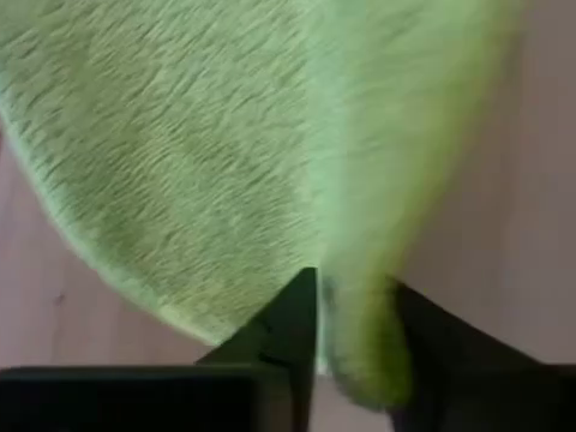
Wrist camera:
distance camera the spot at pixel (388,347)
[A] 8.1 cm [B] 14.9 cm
A
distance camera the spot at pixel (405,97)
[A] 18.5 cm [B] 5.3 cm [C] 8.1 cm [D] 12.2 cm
D
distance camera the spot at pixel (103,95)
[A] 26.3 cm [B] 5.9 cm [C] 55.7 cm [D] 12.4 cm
D
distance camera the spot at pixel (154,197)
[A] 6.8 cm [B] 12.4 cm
B
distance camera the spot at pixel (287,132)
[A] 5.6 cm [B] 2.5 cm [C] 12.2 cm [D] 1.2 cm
C
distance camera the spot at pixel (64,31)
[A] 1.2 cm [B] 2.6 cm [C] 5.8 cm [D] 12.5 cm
D
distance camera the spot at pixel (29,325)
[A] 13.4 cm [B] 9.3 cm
A
